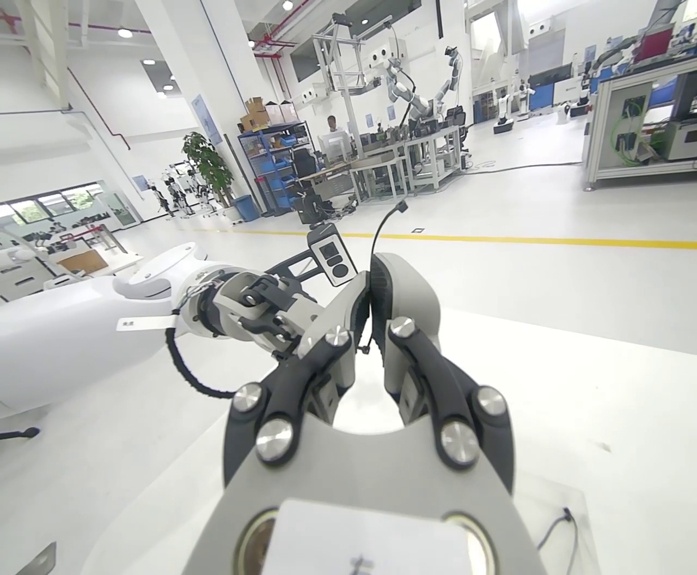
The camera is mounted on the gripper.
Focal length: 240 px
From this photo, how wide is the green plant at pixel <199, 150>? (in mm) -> 510 millimetres
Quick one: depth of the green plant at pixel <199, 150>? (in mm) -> 4486 millimetres
